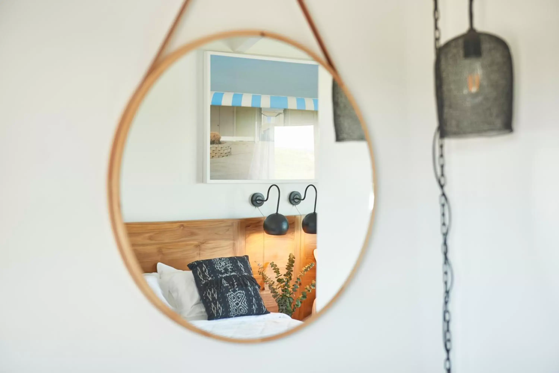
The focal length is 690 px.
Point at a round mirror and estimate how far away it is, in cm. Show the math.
Pixel: (241, 185)
Endpoints: (241, 31), (243, 340)
Size in the image = sqrt((243 - 241)^2 + (340 - 31)^2) = 309 px
Physical size ≈ 61.2 cm
Depth = focal length * physical size / size in the image = 690 * 61.2 / 309 = 136.7 cm
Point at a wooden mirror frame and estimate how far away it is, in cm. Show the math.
Pixel: (116, 179)
Endpoints: (203, 334), (208, 36)
Size in the image = sqrt((208 - 203)^2 + (334 - 36)^2) = 298 px
Physical size ≈ 55.9 cm
Depth = focal length * physical size / size in the image = 690 * 55.9 / 298 = 129.4 cm
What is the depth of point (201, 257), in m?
1.321
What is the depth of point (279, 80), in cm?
141.4
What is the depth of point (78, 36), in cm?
128.5
